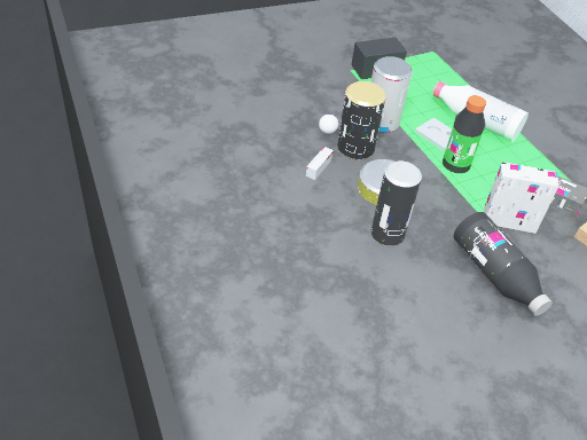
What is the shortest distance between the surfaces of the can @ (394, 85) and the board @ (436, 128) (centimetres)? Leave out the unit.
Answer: 3.0
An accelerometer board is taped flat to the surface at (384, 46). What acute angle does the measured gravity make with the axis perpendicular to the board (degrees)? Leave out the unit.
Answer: 0
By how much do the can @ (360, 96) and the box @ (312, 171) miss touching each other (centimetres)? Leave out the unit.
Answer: 2.2
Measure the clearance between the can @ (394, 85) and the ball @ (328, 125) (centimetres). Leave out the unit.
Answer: 5.6
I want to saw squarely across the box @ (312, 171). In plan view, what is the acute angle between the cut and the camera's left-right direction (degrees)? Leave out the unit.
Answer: 25
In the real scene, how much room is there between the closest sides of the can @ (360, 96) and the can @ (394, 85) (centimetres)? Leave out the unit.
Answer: 2.7
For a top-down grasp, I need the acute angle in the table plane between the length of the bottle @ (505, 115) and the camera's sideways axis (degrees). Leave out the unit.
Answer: 37
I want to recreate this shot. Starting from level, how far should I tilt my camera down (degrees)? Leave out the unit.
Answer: 46
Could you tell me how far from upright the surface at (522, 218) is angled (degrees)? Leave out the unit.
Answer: 0
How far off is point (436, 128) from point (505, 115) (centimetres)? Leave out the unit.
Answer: 12.1
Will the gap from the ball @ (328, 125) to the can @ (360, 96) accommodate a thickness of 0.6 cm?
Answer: Yes
